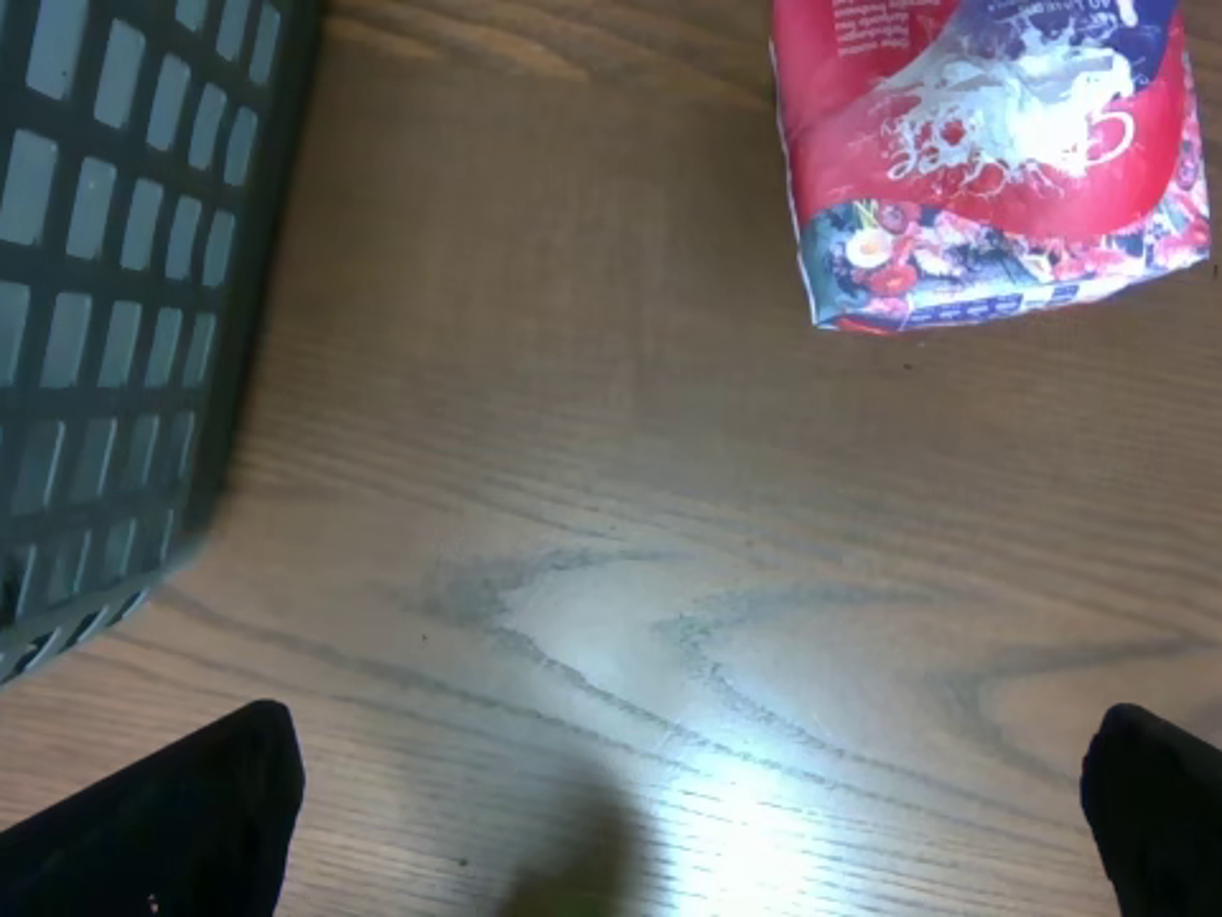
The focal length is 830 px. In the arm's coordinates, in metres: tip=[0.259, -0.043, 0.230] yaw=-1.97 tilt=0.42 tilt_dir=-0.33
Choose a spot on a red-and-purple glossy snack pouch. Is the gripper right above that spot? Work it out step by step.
Red-and-purple glossy snack pouch: at (994, 123)
Where the gripper would land: (702, 521)
Gap right in the image ≈ 0.093 m
Gap up in the image ≈ 0.136 m
Image right, in the arm's axes = (cos(yaw), sin(yaw)) = (cos(-1.97), sin(-1.97)) = (-0.389, -0.921)
Image up, in the arm's axes = (-sin(yaw), cos(yaw)) = (0.921, -0.389)
Move = gap right × image right + gap up × image up = 0.093 × (-0.389, -0.921) + 0.136 × (0.921, -0.389) = (0.089, -0.139) m
Target = tip + move = (0.259, -0.043) + (0.089, -0.139) = (0.348, -0.182) m
Distance to move = √(0.089² + (-0.139)²) = 0.165 m
Lined up (within 0.02 m)? 0.165 ≥ 0.02, so no
